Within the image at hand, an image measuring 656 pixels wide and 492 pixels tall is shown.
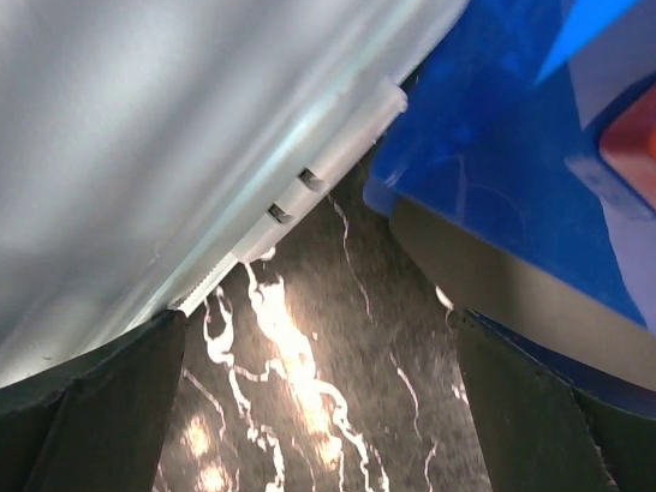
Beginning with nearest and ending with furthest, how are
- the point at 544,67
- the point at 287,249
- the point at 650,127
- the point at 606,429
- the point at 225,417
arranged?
the point at 606,429 → the point at 650,127 → the point at 544,67 → the point at 287,249 → the point at 225,417

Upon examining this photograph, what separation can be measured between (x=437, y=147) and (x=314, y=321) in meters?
0.12

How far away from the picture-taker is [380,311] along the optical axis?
264mm

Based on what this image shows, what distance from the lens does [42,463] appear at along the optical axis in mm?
73

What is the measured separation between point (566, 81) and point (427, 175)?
7.8 cm

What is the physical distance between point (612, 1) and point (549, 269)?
126 millimetres

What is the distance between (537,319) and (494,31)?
145 millimetres

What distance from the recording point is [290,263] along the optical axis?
0.889ft

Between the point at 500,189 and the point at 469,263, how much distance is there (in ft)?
0.13

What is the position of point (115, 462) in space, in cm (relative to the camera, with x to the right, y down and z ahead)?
(-4.6, 4.7, 9.8)

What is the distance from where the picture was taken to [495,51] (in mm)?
231

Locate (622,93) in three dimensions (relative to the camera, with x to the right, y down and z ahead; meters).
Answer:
(0.137, -0.071, 0.220)

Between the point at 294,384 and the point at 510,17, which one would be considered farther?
the point at 294,384

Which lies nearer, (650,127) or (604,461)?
(604,461)

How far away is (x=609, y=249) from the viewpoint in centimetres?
22.9

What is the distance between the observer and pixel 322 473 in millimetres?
286

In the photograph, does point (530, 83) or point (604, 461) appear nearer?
point (604, 461)

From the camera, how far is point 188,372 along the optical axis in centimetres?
29.5

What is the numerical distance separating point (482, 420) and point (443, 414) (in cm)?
14.8

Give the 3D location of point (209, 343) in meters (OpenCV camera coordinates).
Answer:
(-0.073, 0.061, 0.289)

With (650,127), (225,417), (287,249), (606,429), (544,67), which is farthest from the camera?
(225,417)

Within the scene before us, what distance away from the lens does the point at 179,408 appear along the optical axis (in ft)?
0.99

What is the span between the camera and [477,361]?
130mm
